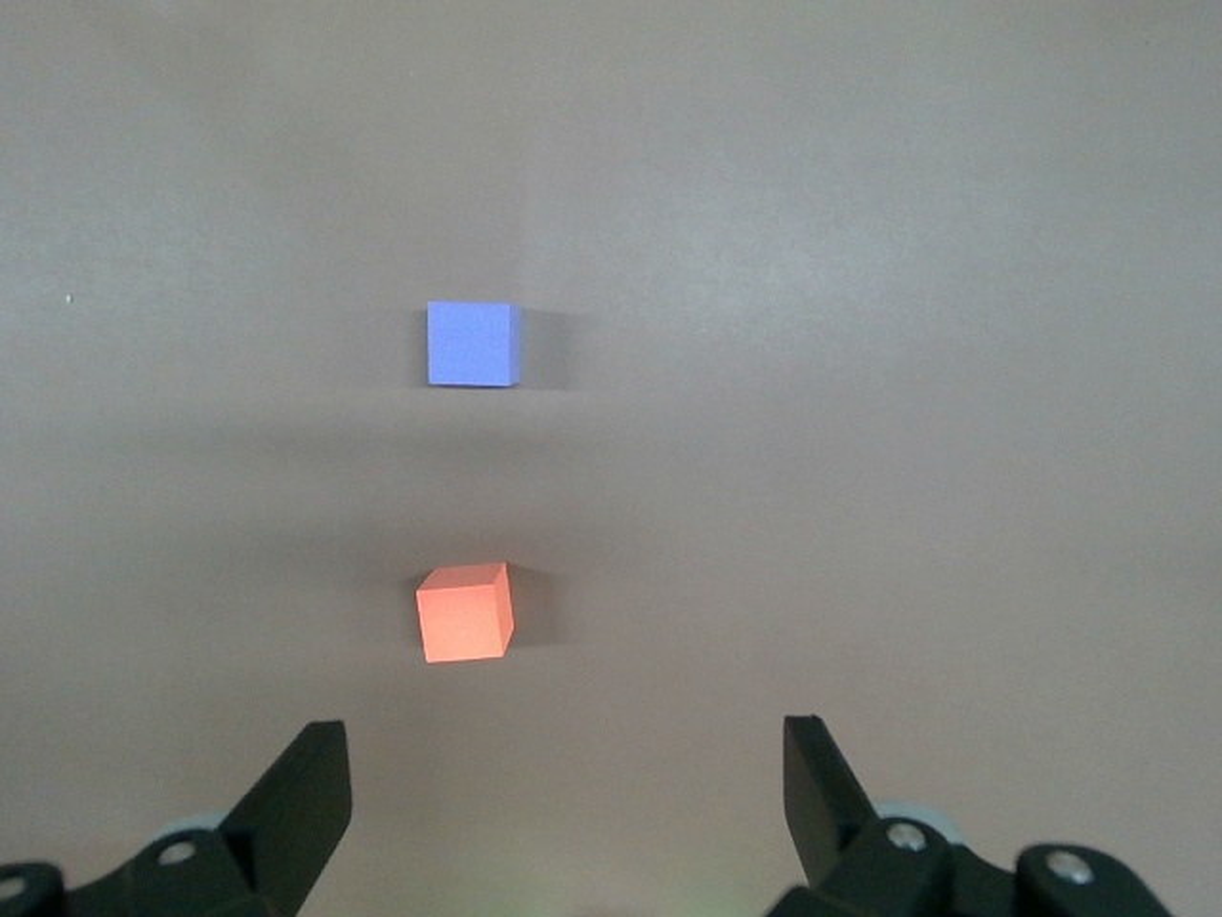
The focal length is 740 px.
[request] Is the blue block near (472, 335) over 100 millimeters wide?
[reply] No.
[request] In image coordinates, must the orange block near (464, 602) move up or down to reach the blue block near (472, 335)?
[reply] Up.
